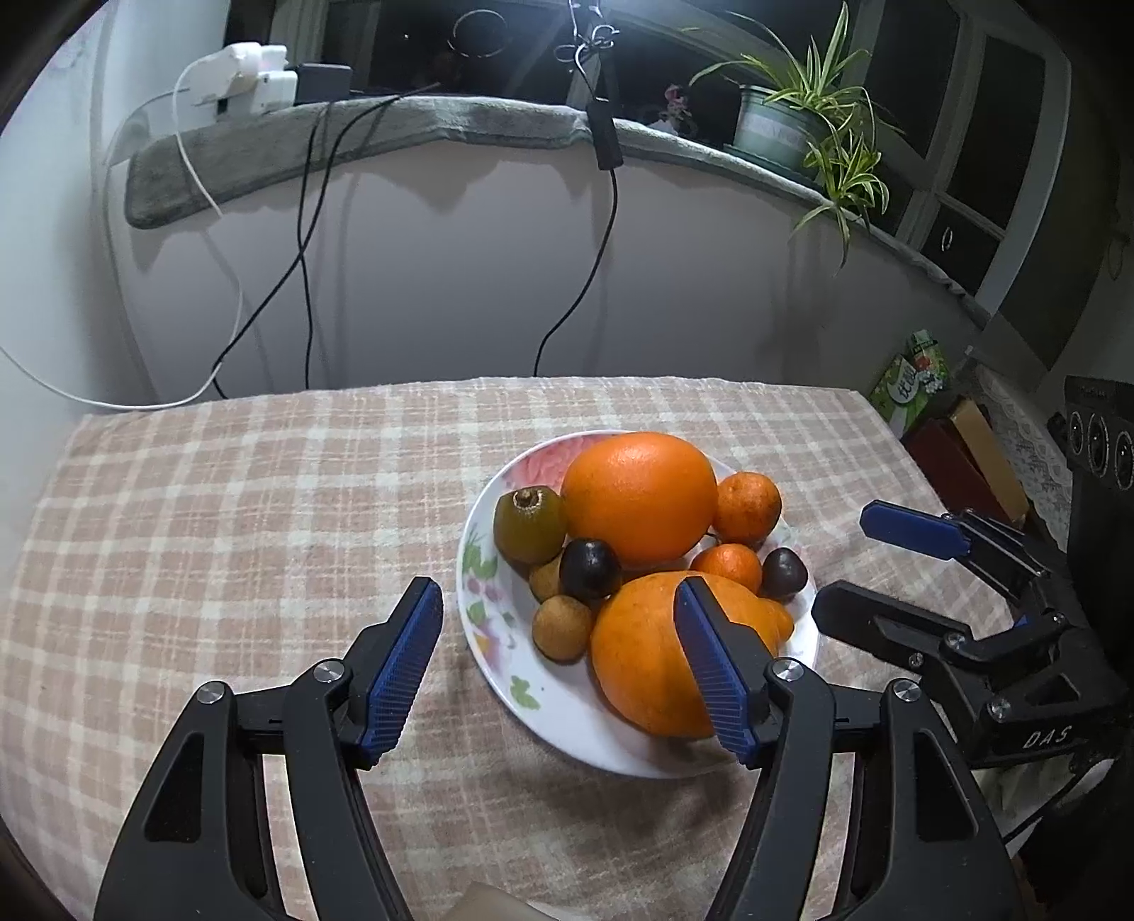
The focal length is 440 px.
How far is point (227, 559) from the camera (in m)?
0.176
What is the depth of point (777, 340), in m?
0.562
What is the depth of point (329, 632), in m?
0.169
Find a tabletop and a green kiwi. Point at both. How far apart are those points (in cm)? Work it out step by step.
Tabletop: pixel (213, 496), depth ≈ 19.5 cm
Green kiwi: pixel (529, 523), depth ≈ 17.4 cm
Gap across the image ≈ 18.9 cm
Depth gap = 19.5 - 17.4 = 2.1 cm
Straight-line distance = √(gap across the image² + depth gap²) = √(18.9² + 2.1²) = 19.0 cm
